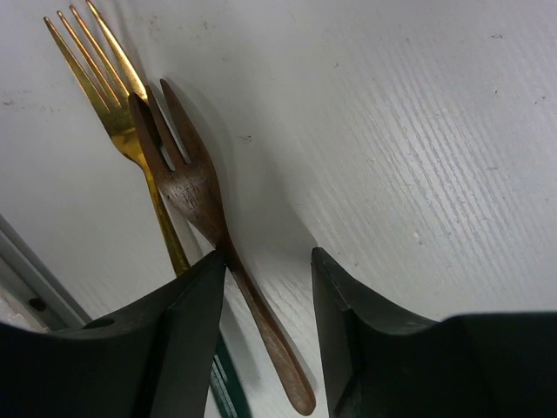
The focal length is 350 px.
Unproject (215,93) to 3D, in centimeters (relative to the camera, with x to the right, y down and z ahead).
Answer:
(-2.5, -4.6, 13.4)

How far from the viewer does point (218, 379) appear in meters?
0.172

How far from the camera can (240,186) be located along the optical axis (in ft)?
0.472

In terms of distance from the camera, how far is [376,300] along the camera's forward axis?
8.9 cm

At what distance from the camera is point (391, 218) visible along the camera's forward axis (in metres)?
0.144

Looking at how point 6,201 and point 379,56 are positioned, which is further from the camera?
point 6,201

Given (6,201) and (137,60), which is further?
(6,201)

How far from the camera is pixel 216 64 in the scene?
5.16 inches

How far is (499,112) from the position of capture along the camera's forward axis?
12.9 centimetres

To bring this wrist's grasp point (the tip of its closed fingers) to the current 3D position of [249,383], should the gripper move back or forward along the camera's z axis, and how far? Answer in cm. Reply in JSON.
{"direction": "forward", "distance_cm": 2.3}

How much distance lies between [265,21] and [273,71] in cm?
1.8

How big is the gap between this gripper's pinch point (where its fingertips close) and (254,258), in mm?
7

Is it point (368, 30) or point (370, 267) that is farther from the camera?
point (370, 267)

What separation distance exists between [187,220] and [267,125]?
0.175 feet

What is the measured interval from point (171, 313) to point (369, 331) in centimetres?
4.6

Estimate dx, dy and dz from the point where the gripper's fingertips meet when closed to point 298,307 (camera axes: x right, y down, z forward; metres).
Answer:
(0.014, 0.025, 0.009)

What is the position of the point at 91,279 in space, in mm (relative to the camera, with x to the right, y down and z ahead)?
(-89, 32, 162)

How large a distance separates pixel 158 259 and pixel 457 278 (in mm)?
133

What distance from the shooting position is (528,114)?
0.129 m

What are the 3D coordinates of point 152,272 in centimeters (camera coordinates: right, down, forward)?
(-5.9, 2.8, 15.8)

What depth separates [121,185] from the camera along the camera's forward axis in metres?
0.148

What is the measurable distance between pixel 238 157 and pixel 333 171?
3.9 cm

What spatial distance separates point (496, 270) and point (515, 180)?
39mm

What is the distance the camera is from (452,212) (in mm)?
141

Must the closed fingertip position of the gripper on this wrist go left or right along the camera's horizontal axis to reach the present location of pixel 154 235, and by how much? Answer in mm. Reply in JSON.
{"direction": "left", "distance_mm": 51}
